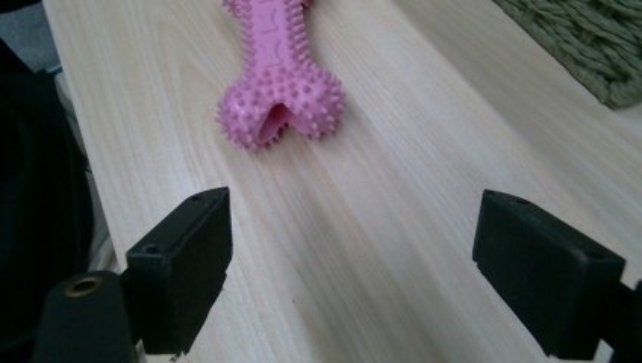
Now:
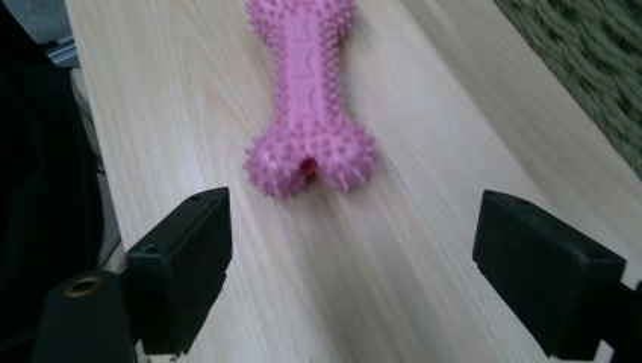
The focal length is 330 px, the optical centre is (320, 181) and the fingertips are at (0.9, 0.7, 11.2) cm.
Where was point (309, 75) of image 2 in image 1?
[275, 30]
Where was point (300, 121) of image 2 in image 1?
[267, 70]
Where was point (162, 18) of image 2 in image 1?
[136, 4]
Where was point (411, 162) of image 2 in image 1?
[380, 108]
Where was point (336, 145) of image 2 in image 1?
[302, 87]
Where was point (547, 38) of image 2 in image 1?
out of view
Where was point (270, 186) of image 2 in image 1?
[241, 133]
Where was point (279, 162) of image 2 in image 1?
[248, 107]
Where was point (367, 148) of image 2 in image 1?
[332, 89]
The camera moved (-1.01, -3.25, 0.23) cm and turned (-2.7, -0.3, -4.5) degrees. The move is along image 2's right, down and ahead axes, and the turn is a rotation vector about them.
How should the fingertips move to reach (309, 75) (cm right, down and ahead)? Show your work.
In image 1: (275, 30)
Lens distortion: small
Corrected for the turn = (275, 30) rotated by (2.7, 0.3, 4.5) degrees = (289, 8)
Shift in y = 8 - 75 = -67 px
Pixels from centre = 8 - 181 = -173 px
Depth = (focal length · move down - pixels from centre · move ahead) / shift = (330 · (-3.25) - (-173) · 0.23) / (-67) = (-1072.5 - (-39.79)) / (-67) = -1032.71 / (-67) = 15.4 cm
Right of the camera = (x - centre x) · depth / focal length = (309 - 320) · 15.4 / 330 = -0.5 cm
Down from the camera = (y - centre y) · depth / focal length = (75 - 181) · 15.4 / 330 = -4.9 cm
Offset = (right, down, depth) - fingertips = (-0.5, -4.9, 15.4) - (0.9, 0.7, 11.2) = (-1.4, -5.6, 4.2) cm
Is that point where the fingertips would close? no
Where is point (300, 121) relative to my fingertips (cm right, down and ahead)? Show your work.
In image 1: (267, 70)
Lens distortion: small
Corrected for the turn = (267, 70) rotated by (2.7, 0.3, 4.5) degrees = (277, 49)
Shift in y = 49 - 121 = -72 px
Pixels from centre = 49 - 181 = -132 px
Depth = (focal length · move down - pixels from centre · move ahead) / shift = (330 · (-3.25) - (-132) · 0.23) / (-72) = (-1072.5 - (-30.36)) / (-72) = -1042.14 / (-72) = 14.5 cm
Right of the camera = (x - centre x) · depth / focal length = (300 - 320) · 14.5 / 330 = -0.9 cm
Down from the camera = (y - centre y) · depth / focal length = (121 - 181) · 14.5 / 330 = -2.6 cm
Offset = (right, down, depth) - fingertips = (-0.9, -2.6, 14.5) - (0.9, 0.7, 11.2) = (-1.8, -3.3, 3.3) cm
Is that point where the fingertips would close? no
